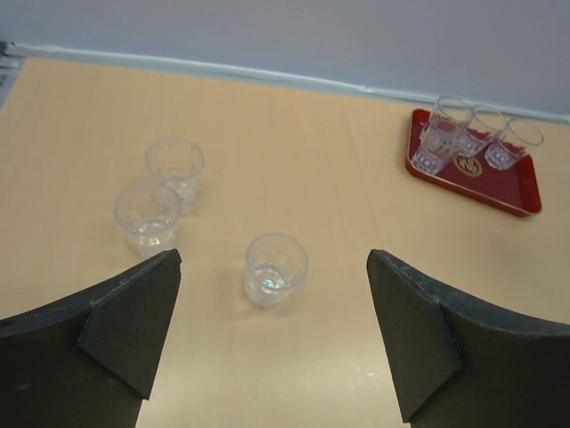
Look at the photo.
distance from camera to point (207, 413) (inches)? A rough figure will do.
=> The camera is 13 in from point (207, 413).
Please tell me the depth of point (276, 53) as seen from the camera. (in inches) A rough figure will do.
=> Looks like 24 in.
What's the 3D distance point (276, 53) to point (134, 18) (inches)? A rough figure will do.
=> roughly 9 in
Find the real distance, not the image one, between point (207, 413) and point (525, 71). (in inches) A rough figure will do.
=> Around 32 in, point to point.
